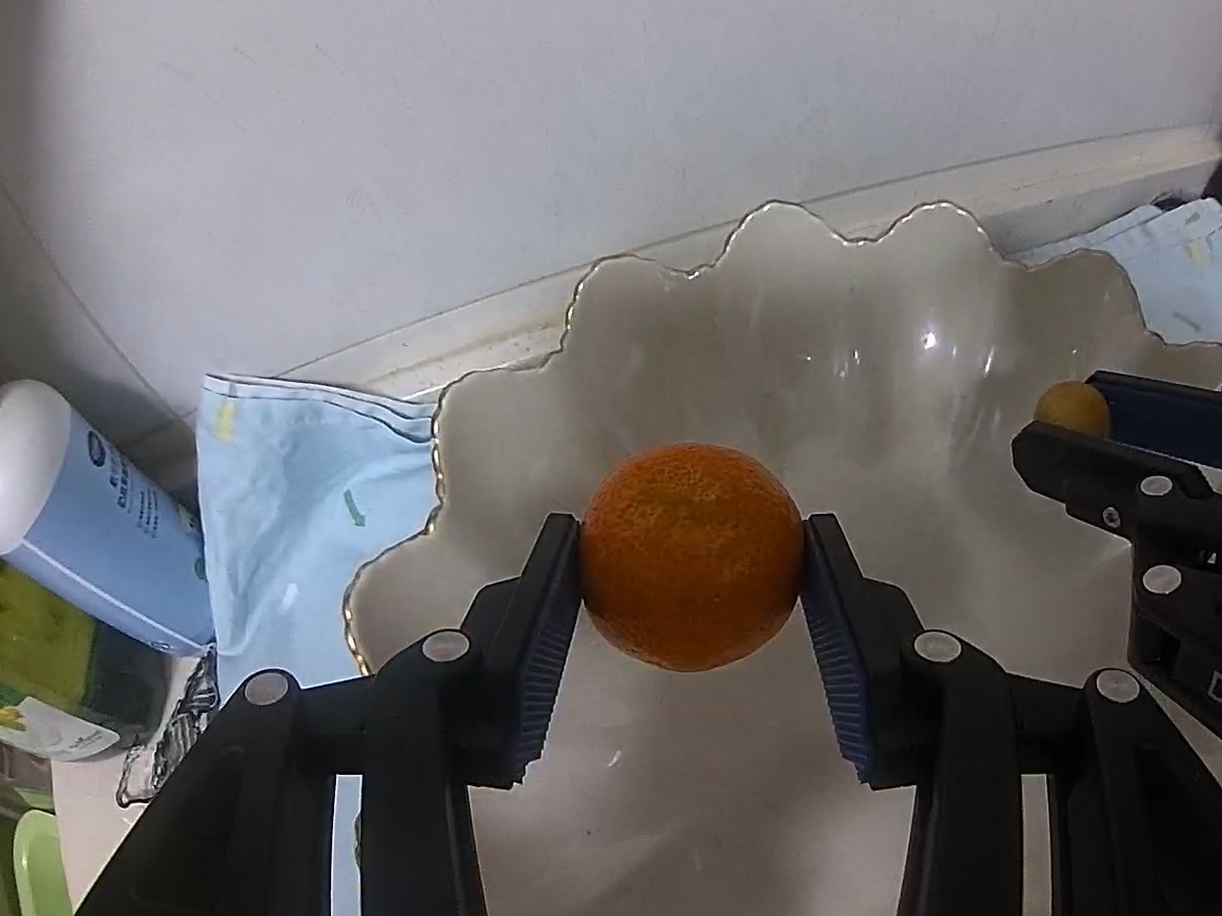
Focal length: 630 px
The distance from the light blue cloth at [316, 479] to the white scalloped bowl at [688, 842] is 17.6 cm.
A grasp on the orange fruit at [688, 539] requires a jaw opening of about 3.9 cm.
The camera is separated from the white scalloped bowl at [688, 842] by 14.0 cm.
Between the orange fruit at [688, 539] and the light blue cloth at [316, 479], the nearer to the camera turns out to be the orange fruit.
